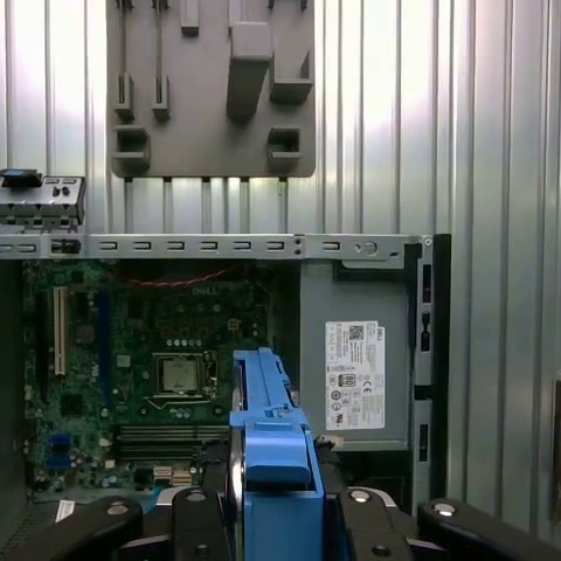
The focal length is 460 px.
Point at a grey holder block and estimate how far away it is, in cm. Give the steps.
Location: (251, 53)
Edge pixels: (230, 69), (266, 72)
Apparent size = sqrt((266 - 230)**2 + (72 - 69)**2) = 36 px
Real size ~ 2.8 cm
Depth = focal length * real size / apparent size = 460 * 2.8 / 36 = 35.8 cm
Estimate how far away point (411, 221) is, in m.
0.485
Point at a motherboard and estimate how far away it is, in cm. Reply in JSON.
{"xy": [129, 374], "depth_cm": 46.0}
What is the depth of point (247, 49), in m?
0.330
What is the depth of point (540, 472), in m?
0.499
